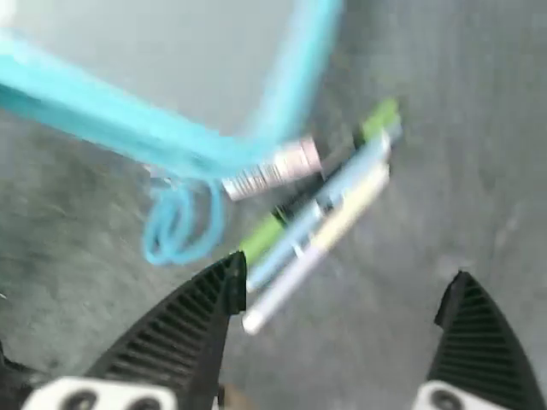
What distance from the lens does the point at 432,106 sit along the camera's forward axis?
0.237 metres

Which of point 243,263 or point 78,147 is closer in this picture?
point 243,263

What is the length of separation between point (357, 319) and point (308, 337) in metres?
0.036

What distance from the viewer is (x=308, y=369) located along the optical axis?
275 millimetres

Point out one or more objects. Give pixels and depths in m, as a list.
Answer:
- pens [316,214]: 0.246 m

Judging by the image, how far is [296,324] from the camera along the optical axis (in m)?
0.267

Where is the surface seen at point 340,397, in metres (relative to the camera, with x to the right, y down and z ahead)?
(0.043, 0.140, 0.281)

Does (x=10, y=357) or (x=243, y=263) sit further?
(x=10, y=357)

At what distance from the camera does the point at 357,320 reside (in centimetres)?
26.7

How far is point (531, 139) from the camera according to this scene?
0.241 m

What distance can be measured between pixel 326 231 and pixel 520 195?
0.417 ft

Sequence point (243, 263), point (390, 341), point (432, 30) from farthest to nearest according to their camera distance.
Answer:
1. point (390, 341)
2. point (432, 30)
3. point (243, 263)

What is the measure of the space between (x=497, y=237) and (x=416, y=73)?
119mm

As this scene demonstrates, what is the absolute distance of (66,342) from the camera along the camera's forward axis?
10.59 inches

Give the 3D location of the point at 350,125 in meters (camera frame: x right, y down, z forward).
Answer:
(0.043, -0.049, 0.238)

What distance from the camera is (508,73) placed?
0.768 feet

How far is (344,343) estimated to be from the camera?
271 millimetres

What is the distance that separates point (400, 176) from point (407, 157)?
0.012m
